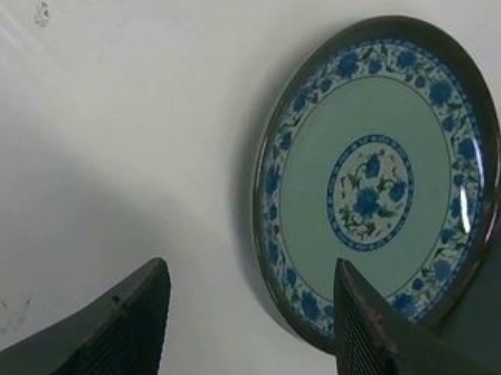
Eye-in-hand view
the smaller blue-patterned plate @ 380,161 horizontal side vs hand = right
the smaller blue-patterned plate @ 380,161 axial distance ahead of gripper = 0.111 m
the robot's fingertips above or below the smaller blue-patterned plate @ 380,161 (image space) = below
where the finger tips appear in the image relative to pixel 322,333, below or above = above
